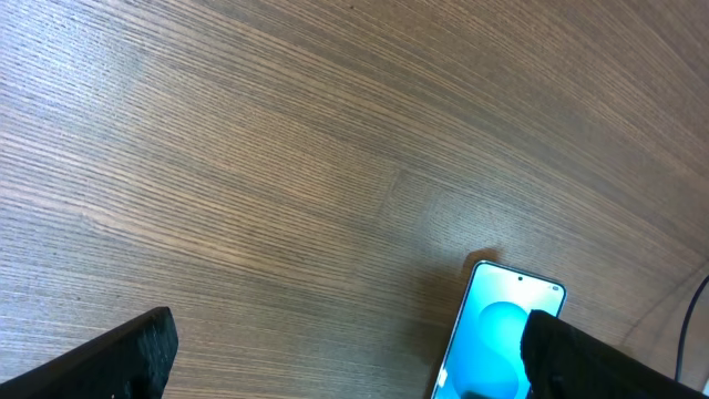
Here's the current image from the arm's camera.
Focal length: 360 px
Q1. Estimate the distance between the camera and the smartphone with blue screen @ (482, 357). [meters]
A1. Approximately 0.293 m.

